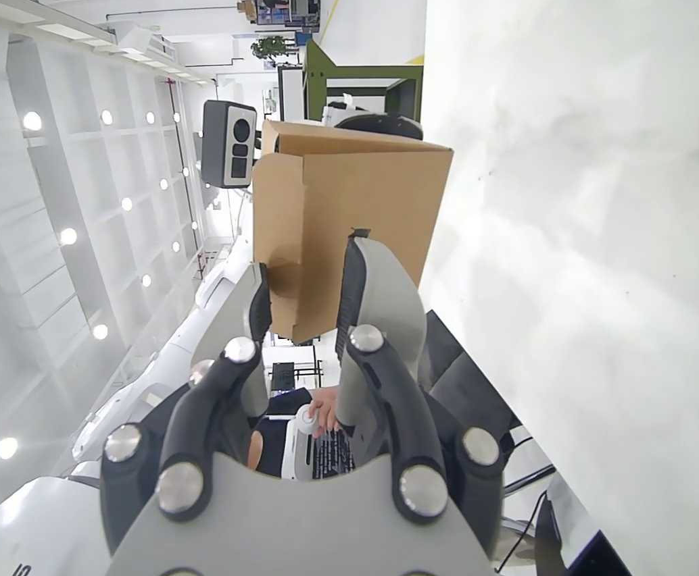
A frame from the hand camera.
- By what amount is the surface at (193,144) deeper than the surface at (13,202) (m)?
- approx. 2.7 meters
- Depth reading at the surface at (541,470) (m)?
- approx. 0.9 meters
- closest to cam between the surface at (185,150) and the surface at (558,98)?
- the surface at (558,98)
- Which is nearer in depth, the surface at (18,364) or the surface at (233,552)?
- the surface at (233,552)
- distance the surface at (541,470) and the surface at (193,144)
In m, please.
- approx. 6.6 meters
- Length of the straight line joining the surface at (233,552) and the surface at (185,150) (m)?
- approx. 6.9 meters
